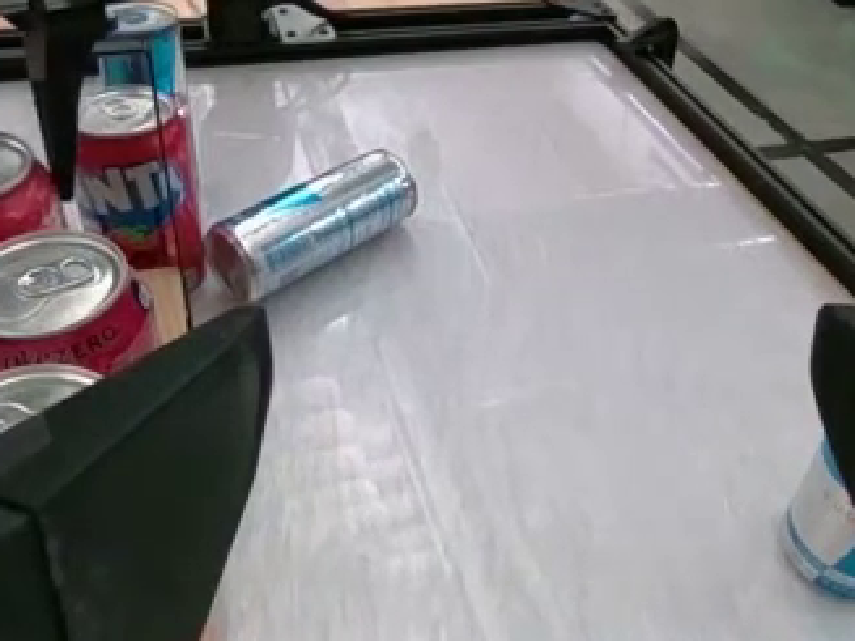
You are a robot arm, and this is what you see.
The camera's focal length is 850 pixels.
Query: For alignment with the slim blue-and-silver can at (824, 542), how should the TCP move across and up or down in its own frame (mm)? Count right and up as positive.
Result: [150, -215]
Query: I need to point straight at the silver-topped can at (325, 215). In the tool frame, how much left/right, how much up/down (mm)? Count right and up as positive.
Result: [-96, -129]
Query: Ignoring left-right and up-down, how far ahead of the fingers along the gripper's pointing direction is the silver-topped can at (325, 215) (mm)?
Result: 391
